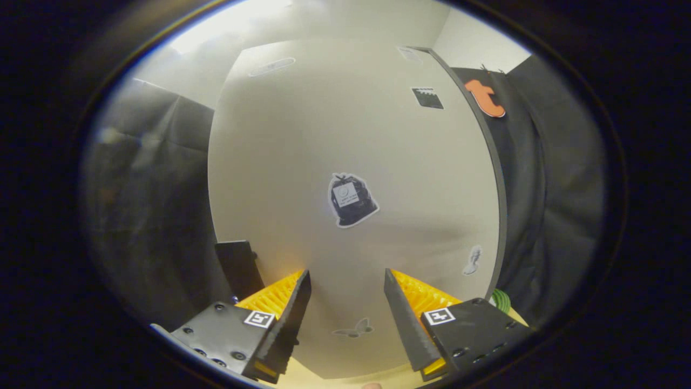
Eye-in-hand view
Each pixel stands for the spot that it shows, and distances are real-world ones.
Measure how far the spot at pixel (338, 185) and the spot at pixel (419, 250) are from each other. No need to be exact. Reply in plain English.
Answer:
Going straight from the spot at pixel (338, 185) to the spot at pixel (419, 250) covers 4 in.
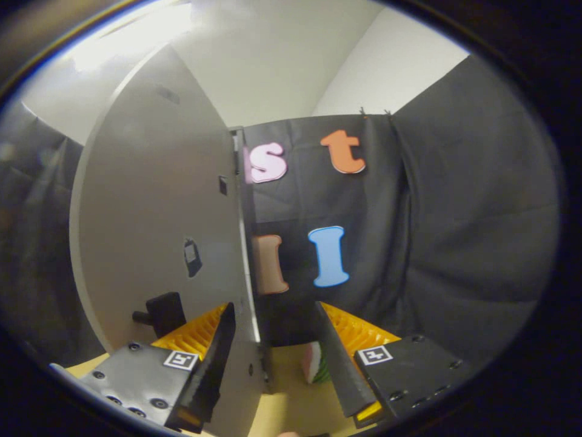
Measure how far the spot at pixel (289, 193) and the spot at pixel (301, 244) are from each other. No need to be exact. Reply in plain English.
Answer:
Going straight from the spot at pixel (289, 193) to the spot at pixel (301, 244) covers 10 in.
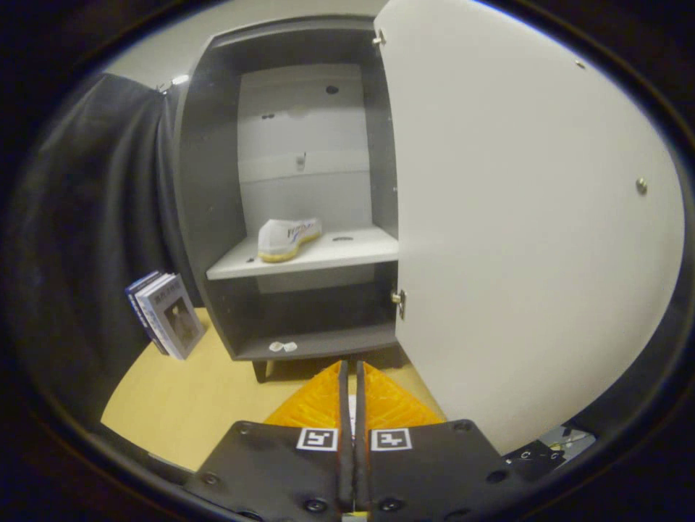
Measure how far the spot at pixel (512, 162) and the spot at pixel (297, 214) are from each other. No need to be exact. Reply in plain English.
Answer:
Going straight from the spot at pixel (512, 162) to the spot at pixel (297, 214) covers 20 in.
